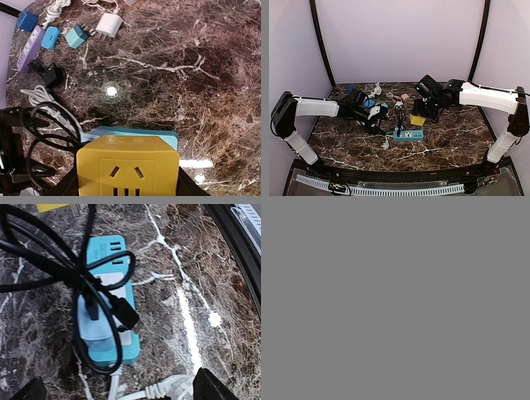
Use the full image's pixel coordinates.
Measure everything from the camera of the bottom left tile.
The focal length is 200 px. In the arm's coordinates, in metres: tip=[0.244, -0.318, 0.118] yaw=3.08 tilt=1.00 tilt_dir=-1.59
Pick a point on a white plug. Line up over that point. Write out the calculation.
White plug: pixel (179, 389)
Going straight down, the gripper lands at: (118, 393)
Gap right in the image ~ 0.055 m
Gap up in the image ~ -0.002 m
Image right, in the arm's axes = (cos(yaw), sin(yaw)) = (cos(3.08), sin(3.08)) = (-0.998, 0.062)
Image up, in the arm's axes = (-sin(yaw), cos(yaw)) = (-0.062, -0.998)
Move = gap right * image right + gap up * image up = 0.055 * (-0.998, 0.062) + (-0.002) * (-0.062, -0.998) = (-0.055, 0.005) m
New position = tip + move = (0.244, -0.318) + (-0.055, 0.005) = (0.189, -0.313) m
Length of the move = sqrt((-0.055)**2 + 0.005**2) = 0.055 m
Lined up before moving (within 0.02 m)? 0.055 >= 0.02, so no
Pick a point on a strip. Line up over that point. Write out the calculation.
Strip: pixel (129, 350)
Going straight down, the gripper lands at: (118, 393)
Gap right in the image ~ 0.012 m
Gap up in the image ~ 0.039 m
Image right, in the arm's axes = (cos(yaw), sin(yaw)) = (cos(3.08), sin(3.08)) = (-0.998, 0.062)
Image up, in the arm's axes = (-sin(yaw), cos(yaw)) = (-0.062, -0.998)
Move = gap right * image right + gap up * image up = 0.012 * (-0.998, 0.062) + 0.039 * (-0.062, -0.998) = (-0.014, -0.038) m
New position = tip + move = (0.244, -0.318) + (-0.014, -0.038) = (0.230, -0.356) m
Length of the move = sqrt((-0.014)**2 + (-0.038)**2) = 0.040 m
Lined up before moving (within 0.02 m)? 0.040 >= 0.02, so no
